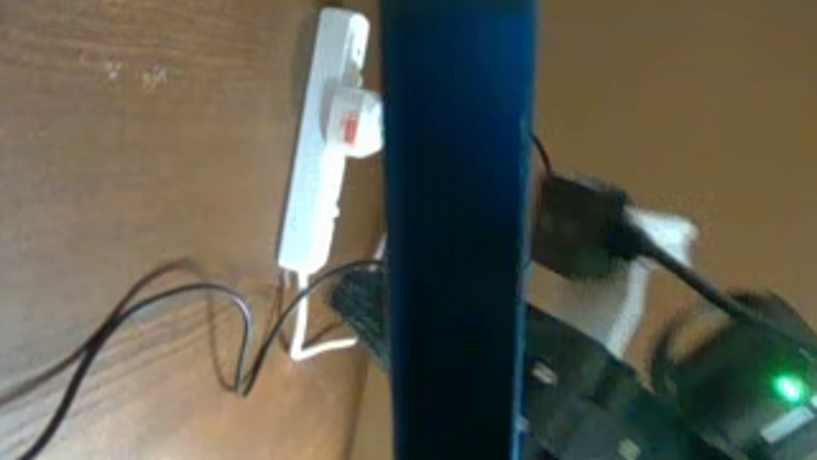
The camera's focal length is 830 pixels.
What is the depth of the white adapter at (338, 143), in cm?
66.5
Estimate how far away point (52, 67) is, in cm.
33.8
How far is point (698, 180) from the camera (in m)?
0.992
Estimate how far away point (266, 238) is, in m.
0.620
